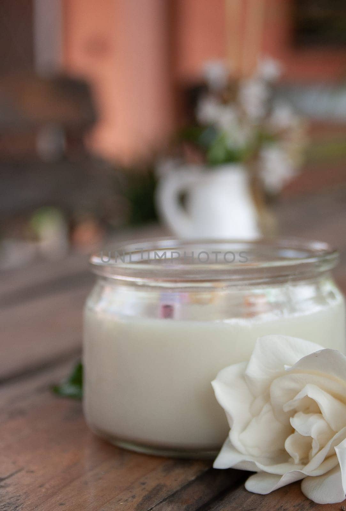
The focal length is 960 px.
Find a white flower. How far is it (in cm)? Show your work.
Location: (275, 168)
Opposite edges: (273, 144), (278, 193)
Apparent span = √((278 - 273)² + (193 - 144)²) = 49 px
Actual span ≈ 4.2 cm
Depth = focal length · actual span / apparent span = 960 · 4.2 / 49 = 82.3 cm
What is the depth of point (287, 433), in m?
0.414
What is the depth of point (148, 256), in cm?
47.0
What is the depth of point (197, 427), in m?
0.424
